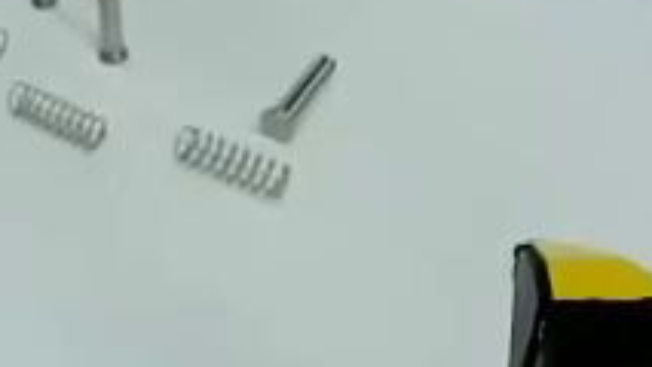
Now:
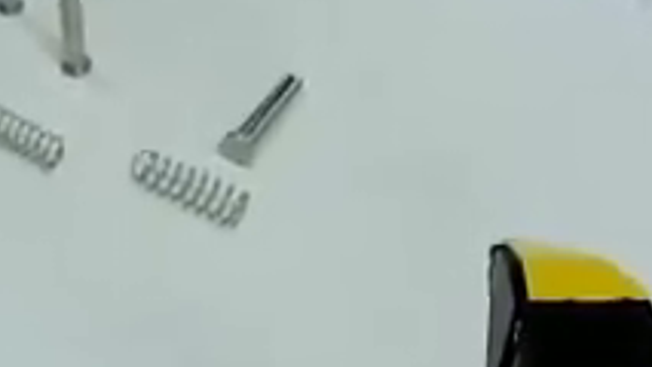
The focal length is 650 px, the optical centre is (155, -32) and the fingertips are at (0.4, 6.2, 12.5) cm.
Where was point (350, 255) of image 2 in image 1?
[389, 225]
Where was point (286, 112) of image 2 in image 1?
[322, 91]
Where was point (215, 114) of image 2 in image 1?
[253, 94]
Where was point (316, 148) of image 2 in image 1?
[351, 126]
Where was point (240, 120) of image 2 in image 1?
[278, 98]
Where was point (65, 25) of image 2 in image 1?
[103, 16]
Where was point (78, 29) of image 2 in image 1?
[115, 19]
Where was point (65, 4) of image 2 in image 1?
out of view
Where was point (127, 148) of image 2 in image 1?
[169, 126]
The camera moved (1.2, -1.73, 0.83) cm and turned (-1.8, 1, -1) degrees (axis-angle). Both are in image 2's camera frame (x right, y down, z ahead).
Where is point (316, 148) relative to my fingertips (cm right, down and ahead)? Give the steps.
Same point in image 1: (351, 126)
Lens distortion: significant, but it mostly cancels in the depth
With the camera's turn undone = (351, 126) rotated by (1.8, -1, 1) degrees = (335, 107)
Disparity in y = 107 − 148 = -41 px
Pixels from centre = 107 − (-32) = 139 px
Depth = (focal length × move down − pixels from centre × move ahead) / disparity = (650 × (-1.73) − 139 × 0.83) / (-41) = (-1124.5 − 115.37) / (-41) = -1239.87 / (-41) = 30.2 cm
Right of the camera ≈ 7.9 cm
Down from the camera ≈ 8.8 cm
From the fingertips = (right, down, depth) − fingertips = (7.9, 8.8, 30.2) − (0.4, 6.2, 12.5) = (7.5, 2.6, 17.7) cm
If I closed now, would that point be between the fingertips? no
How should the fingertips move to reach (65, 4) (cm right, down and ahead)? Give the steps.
Same point in image 1: out of view, so can't triangulate
Depth by eye ≈ 31.6 cm
Right of the camera = (x − centre x) × depth / focal length = (65 − 155) × 31.6 / 650 = -4.4 cm
Down from the camera = (y − centre y) × depth / focal length = (4 − (-32)) × 31.6 / 650 = 1.8 cm
From the fingertips = (right, down, depth) − fingertips = (-4.4, 1.8, 31.6) − (0.4, 6.2, 12.5) = (-4.8, -4.4, 19.1) cm
If I closed now, would that point be between the fingertips? no
